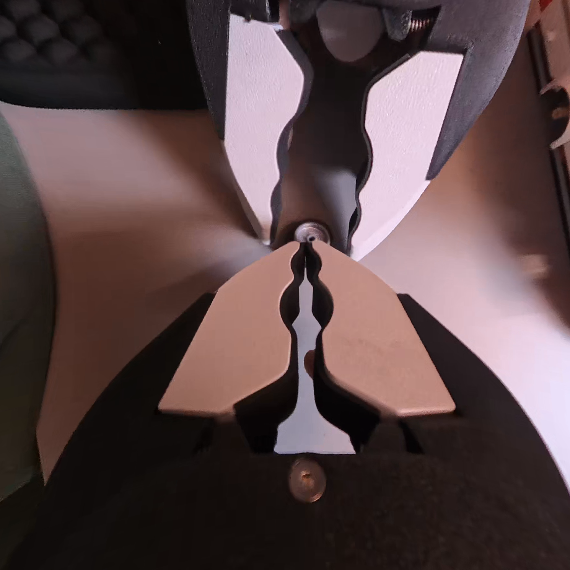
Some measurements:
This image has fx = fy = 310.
Relative to the camera, is the surface at (397, 25) nearer than the surface at (515, 275)? Reply YES or NO.
YES
What's the distance from my viewpoint to the surface at (259, 122)? Reply in plain English.
That's 11.0 centimeters.
Give the depth of the surface at (328, 219) relative to the camera. Reply in plain English.
It's about 16.2 centimeters away.
Is the surface at (178, 44) further back in the scene than the surface at (110, 463)? Reply YES or NO.
YES
Quick one: depth of the surface at (149, 362)? Reply in plain English.
Around 7.8 centimeters.
